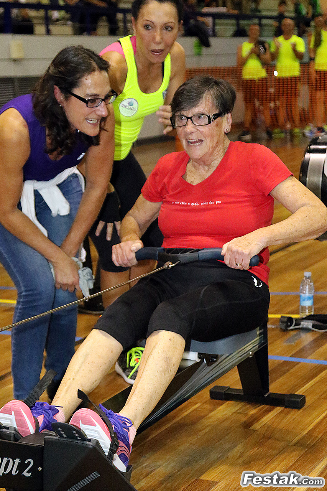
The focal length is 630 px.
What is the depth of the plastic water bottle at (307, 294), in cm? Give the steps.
Edges: (307, 271), (306, 316)
Actual span: about 23.4 cm
Span in the image = sqrt((307 - 306)^2 + (316 - 271)^2) = 45 px
Distance from the camera = focal length * actual span / span in the image = 630 * 23.4 / 45 = 327.6 cm
